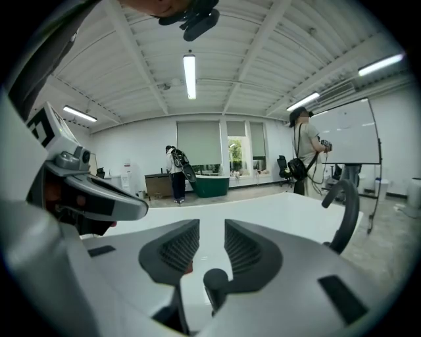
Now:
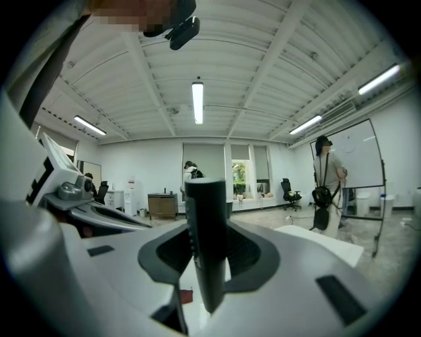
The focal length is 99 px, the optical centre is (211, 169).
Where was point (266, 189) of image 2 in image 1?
[262, 166]
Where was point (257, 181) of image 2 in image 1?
[253, 158]
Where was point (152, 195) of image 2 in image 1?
[149, 176]
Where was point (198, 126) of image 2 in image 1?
[191, 102]
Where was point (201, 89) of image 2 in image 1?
[193, 61]
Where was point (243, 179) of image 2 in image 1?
[239, 156]
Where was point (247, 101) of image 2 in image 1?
[242, 75]
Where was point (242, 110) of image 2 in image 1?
[237, 84]
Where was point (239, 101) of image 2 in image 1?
[233, 74]
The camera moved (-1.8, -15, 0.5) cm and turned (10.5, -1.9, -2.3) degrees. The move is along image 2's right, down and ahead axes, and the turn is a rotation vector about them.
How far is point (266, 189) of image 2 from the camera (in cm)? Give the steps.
Same point in image 1: (262, 166)
Lens distortion: too large to triangulate
Depth ≈ 358.0 cm
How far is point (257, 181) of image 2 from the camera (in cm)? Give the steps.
Same point in image 1: (253, 158)
Lens distortion: small
With the camera's turn undone = (253, 158) rotated by (-10.5, 1.9, 2.3) degrees = (257, 178)
Parallax in y = 178 - 181 = -3 px, too small to triangulate
Depth ≈ 357.7 cm
